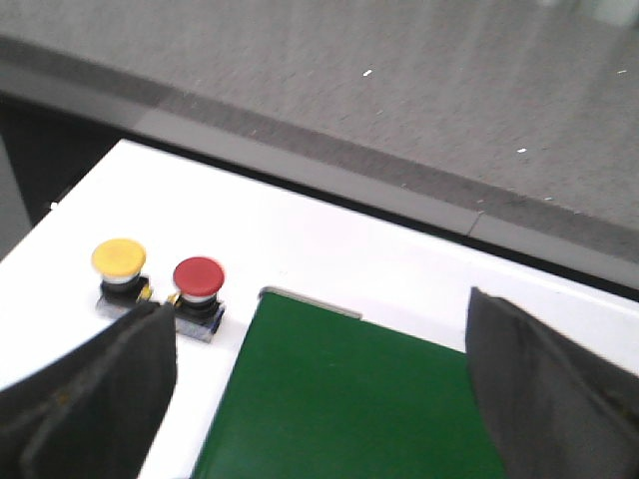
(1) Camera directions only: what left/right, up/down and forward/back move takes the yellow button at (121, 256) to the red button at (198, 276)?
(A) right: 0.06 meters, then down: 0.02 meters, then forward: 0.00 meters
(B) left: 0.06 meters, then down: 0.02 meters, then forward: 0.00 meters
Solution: A
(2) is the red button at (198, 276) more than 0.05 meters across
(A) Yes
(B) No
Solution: B
